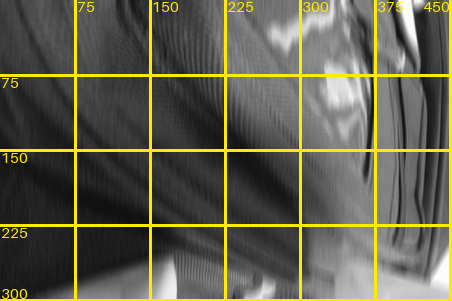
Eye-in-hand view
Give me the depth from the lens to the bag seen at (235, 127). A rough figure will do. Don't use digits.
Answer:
three inches
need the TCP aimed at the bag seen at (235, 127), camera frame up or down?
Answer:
up
